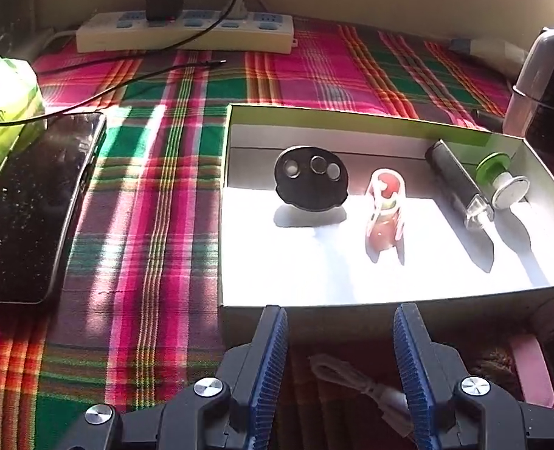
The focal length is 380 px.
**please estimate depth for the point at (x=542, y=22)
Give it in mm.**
Close to 468 mm.

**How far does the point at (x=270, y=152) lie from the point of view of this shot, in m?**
About 0.259 m from the camera.

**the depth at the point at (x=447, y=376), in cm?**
About 7.8 cm.

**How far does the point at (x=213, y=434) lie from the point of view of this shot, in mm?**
About 71 mm.

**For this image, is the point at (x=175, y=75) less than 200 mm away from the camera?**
No

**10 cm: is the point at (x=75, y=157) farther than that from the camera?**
Yes

